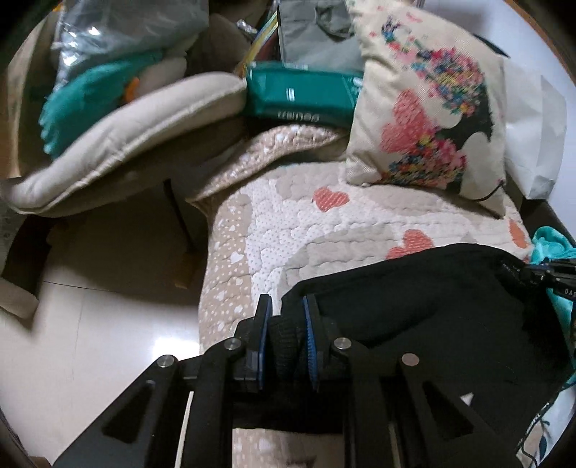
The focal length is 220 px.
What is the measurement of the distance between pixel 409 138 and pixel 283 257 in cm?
22.2

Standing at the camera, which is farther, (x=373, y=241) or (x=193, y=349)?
(x=193, y=349)

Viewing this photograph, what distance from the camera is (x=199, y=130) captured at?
24.2 cm

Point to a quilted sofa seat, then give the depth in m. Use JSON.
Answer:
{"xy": [306, 223], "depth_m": 0.238}

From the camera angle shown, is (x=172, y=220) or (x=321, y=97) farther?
(x=172, y=220)

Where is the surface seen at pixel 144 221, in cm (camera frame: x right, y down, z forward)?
(-50.4, -7.2, 66.0)

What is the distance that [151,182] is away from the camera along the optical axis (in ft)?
0.792

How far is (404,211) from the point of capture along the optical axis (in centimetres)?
26.3

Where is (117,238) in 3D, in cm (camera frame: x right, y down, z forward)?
(-59.0, -1.3, 60.6)

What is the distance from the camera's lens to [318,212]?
0.813 feet

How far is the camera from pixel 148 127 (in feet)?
0.632

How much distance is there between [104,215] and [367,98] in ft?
3.054

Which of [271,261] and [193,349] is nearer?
[271,261]

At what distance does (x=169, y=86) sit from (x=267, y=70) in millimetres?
163

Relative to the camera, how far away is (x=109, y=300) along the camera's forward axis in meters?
0.482

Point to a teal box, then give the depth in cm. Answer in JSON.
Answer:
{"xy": [302, 94], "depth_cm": 27.8}

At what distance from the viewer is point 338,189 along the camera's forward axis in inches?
10.81

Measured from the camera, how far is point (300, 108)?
10.91 inches

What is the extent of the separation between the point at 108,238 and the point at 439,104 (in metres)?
0.947

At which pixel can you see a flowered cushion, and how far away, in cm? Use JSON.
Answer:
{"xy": [432, 115], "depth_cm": 21.0}
